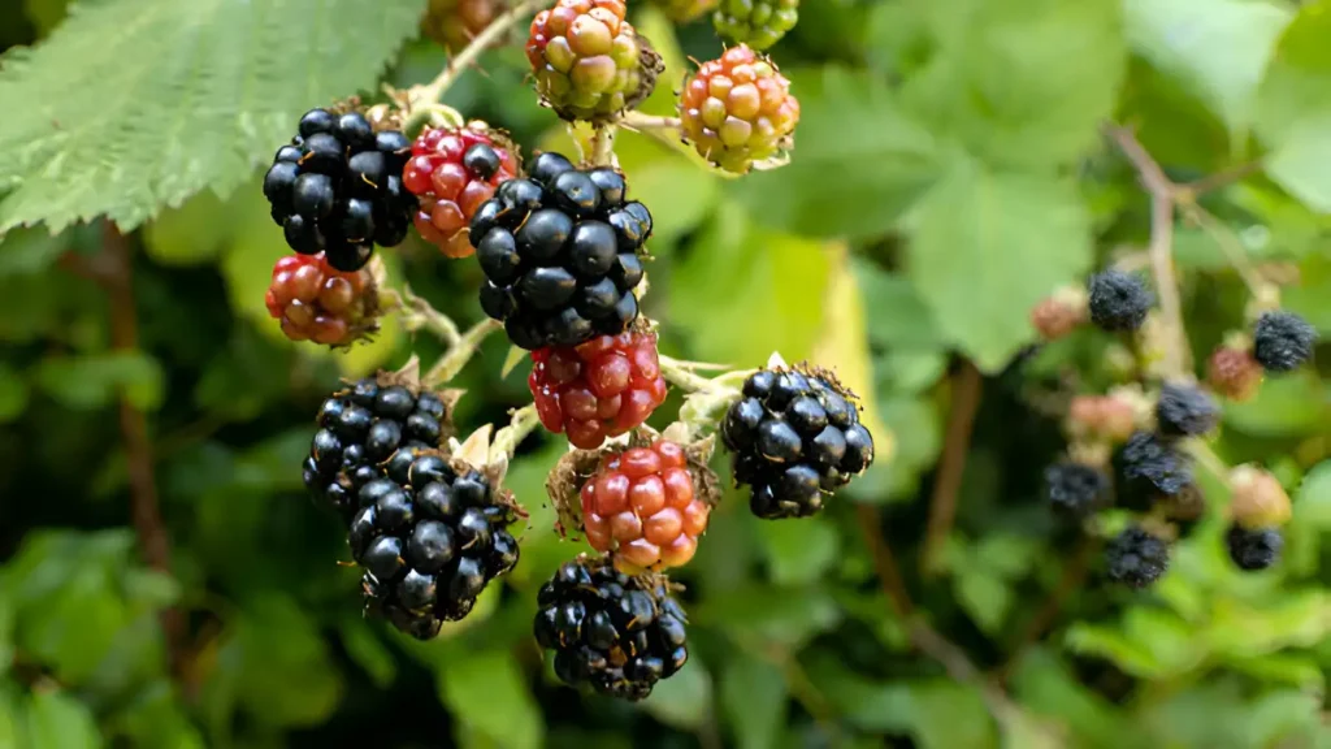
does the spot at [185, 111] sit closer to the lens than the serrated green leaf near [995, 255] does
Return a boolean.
true
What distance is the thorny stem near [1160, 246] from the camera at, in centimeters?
24.9 cm
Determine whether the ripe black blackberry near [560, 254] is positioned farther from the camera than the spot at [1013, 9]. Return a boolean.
false
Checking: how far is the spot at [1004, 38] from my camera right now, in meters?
0.273 m
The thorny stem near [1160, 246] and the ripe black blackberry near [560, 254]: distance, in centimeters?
14.3 cm
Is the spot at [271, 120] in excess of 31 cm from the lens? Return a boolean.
false
